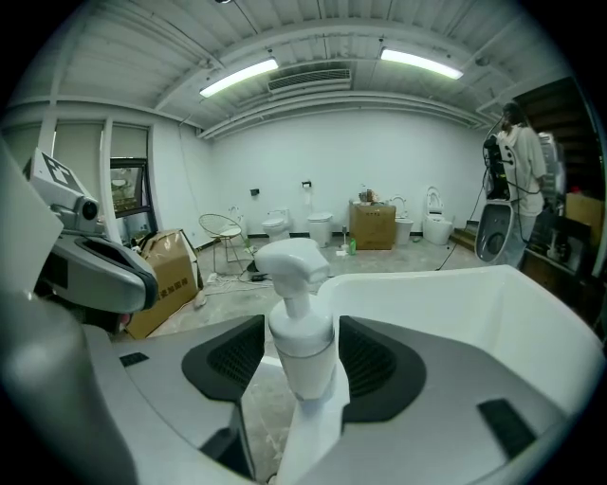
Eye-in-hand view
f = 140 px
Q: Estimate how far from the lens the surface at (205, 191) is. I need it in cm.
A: Roughly 266 cm.
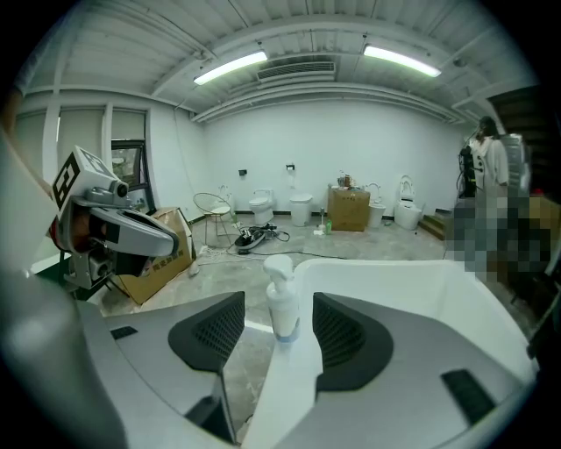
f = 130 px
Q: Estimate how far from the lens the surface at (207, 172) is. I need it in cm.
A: Roughly 303 cm.
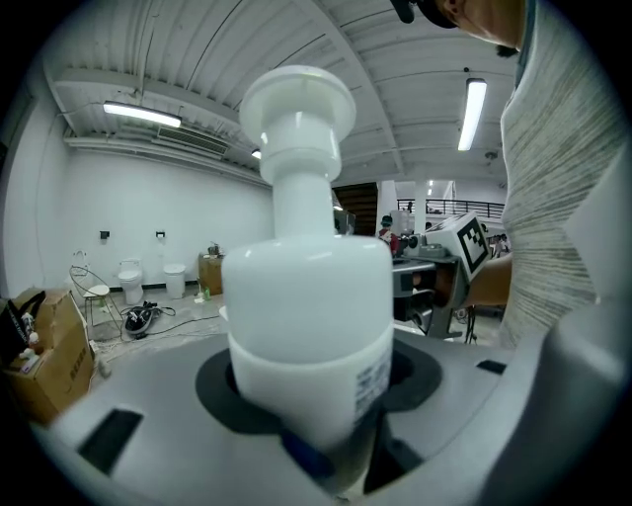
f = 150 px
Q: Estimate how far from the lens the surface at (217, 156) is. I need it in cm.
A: Roughly 224 cm.
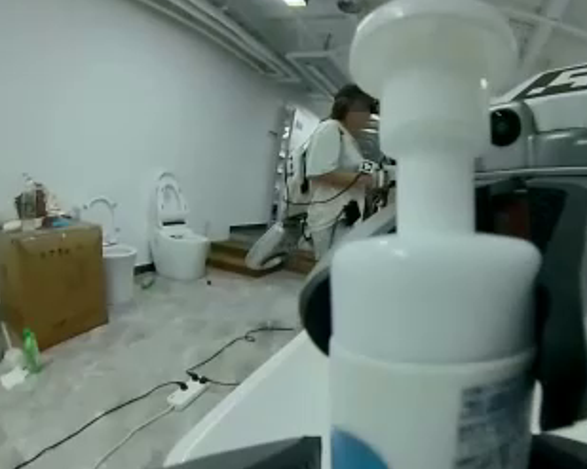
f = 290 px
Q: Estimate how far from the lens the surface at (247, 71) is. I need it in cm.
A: Roughly 387 cm.
